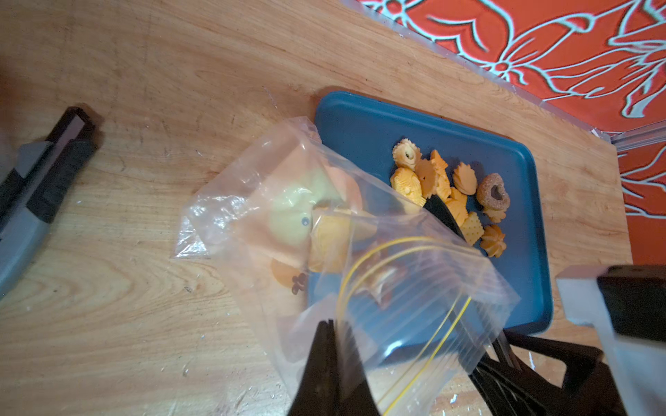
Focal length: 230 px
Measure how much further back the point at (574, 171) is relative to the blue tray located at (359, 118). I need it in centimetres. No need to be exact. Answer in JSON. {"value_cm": 19}
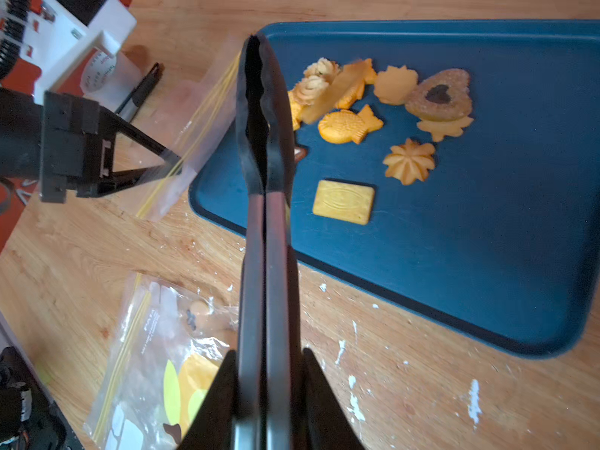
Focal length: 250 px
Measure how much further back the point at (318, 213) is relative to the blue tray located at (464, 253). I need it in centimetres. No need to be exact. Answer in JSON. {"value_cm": 4}
